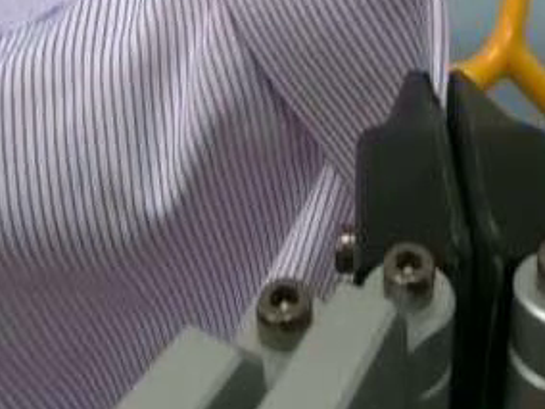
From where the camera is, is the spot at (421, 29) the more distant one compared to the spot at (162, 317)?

no

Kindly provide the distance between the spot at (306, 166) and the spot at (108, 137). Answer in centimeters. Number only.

5

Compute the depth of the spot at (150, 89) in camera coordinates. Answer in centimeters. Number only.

16

